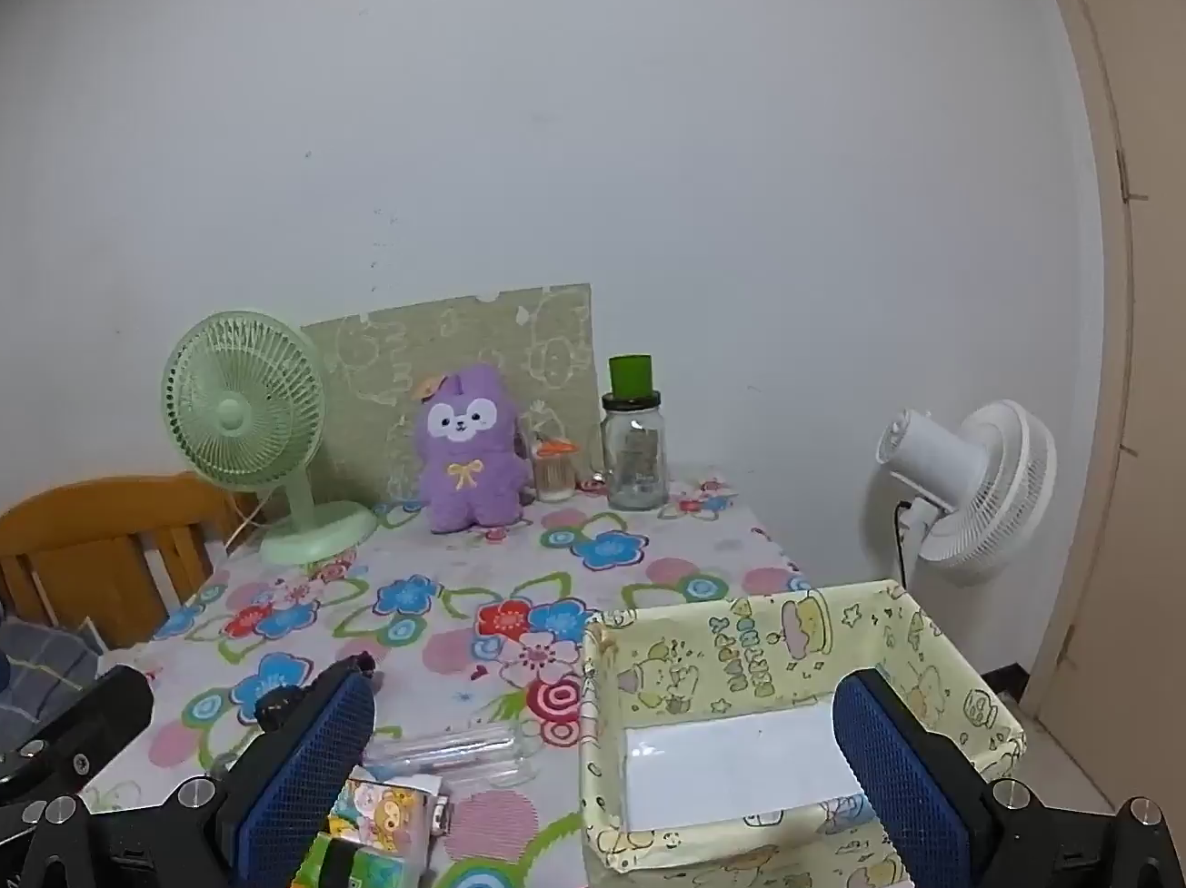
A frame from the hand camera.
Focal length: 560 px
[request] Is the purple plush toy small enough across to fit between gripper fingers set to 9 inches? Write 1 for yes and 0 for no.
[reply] 1
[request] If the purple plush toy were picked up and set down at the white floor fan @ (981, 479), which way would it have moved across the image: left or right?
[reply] Right
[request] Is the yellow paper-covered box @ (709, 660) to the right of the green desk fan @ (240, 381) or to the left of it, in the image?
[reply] Right
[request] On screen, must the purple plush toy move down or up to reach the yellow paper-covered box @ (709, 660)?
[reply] Down
